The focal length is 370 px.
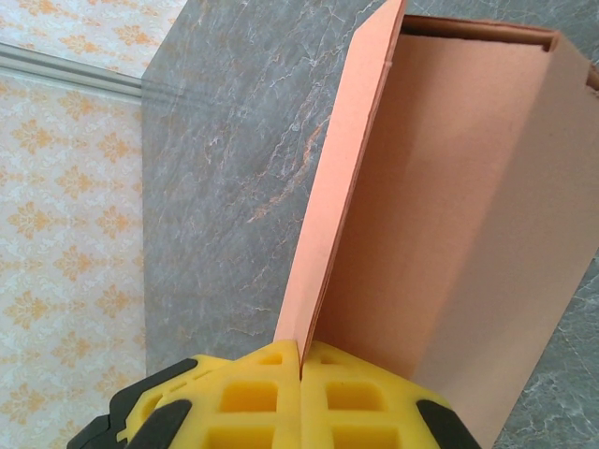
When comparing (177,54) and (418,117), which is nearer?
(418,117)

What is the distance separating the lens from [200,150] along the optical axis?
1.411 feet

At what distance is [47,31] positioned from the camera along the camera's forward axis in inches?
21.80

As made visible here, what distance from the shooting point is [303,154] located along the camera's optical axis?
27.6cm

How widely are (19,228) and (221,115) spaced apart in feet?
1.425

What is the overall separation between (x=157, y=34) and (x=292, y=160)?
16.95 inches

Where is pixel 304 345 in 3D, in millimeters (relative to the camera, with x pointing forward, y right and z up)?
(81, 0, -27)

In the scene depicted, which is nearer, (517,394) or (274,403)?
(274,403)

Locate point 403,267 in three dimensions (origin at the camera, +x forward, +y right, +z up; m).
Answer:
(0.083, 0.023, -0.011)

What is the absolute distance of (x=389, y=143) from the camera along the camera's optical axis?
7.8cm

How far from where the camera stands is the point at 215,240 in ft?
1.292

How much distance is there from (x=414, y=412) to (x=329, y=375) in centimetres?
1.8

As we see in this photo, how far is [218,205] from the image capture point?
38.9cm

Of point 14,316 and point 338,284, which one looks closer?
point 338,284

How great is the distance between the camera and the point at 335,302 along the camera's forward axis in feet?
0.292

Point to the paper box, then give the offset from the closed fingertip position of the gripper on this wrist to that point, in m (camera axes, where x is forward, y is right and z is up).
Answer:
[468,205], offset (-0.017, 0.034, 0.039)

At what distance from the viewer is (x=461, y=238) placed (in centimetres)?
7.8

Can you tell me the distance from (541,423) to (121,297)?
2.197 feet
